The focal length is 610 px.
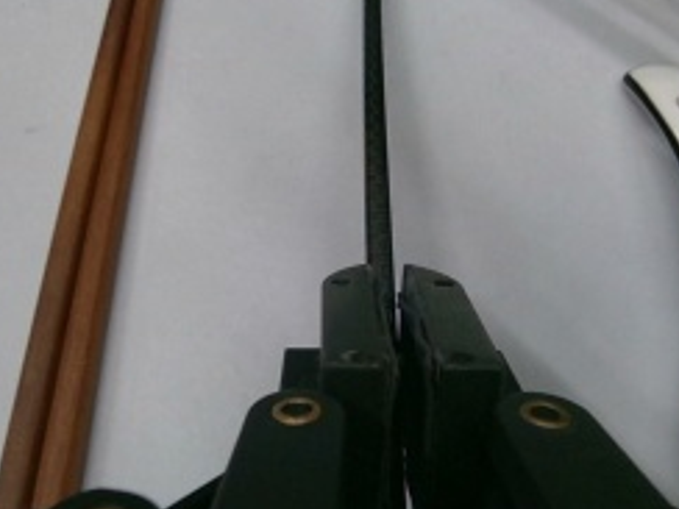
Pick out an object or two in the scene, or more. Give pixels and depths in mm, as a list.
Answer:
- thin black chopstick [374, 104]: 150 mm

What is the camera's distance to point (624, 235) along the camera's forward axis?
0.452ft

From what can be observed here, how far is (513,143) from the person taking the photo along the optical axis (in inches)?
5.89

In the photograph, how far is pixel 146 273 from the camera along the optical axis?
0.461 ft

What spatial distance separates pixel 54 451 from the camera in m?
0.120

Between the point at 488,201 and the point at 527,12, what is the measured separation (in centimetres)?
6.2

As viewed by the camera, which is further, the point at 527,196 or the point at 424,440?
the point at 527,196

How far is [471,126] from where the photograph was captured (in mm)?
152

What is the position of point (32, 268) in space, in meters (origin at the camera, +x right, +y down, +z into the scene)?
(-0.074, 0.003, 0.142)

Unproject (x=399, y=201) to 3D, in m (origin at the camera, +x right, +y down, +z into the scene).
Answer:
(0.014, -0.012, 0.145)

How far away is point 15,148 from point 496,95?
0.415ft

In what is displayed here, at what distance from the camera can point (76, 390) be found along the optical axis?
126 mm

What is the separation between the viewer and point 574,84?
157 millimetres

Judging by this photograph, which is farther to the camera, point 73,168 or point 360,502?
point 73,168

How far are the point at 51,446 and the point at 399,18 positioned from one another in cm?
13.8

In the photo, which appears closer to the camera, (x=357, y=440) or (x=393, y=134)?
(x=357, y=440)

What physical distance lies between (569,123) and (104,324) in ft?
0.397

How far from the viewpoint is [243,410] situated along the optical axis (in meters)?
0.125
